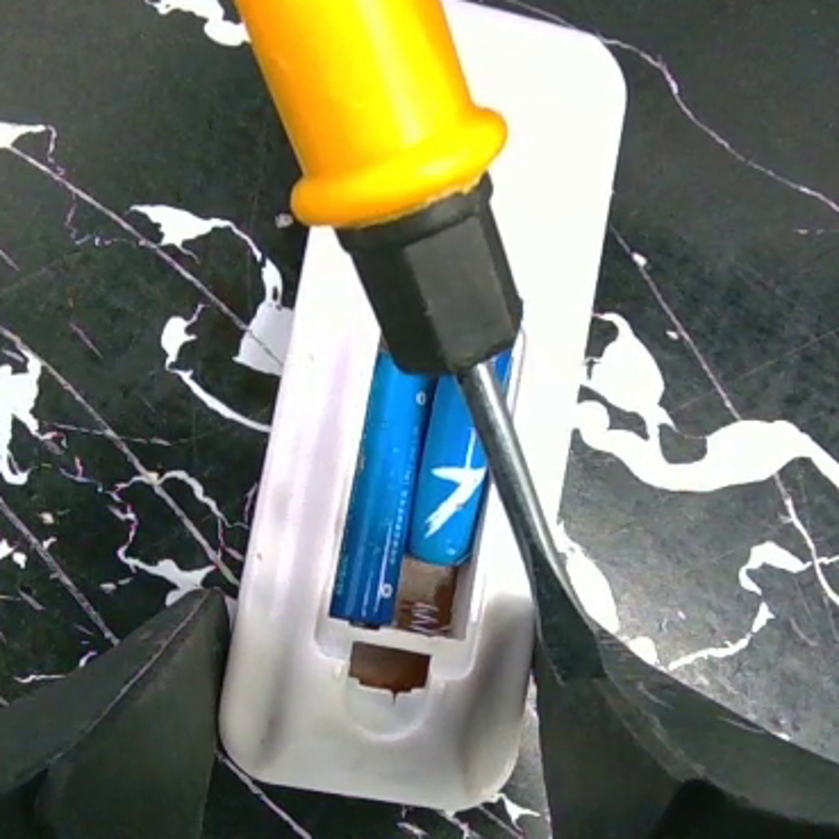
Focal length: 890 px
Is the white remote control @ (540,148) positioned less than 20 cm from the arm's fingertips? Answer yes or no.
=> yes
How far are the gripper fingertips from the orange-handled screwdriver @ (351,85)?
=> 9.5 cm
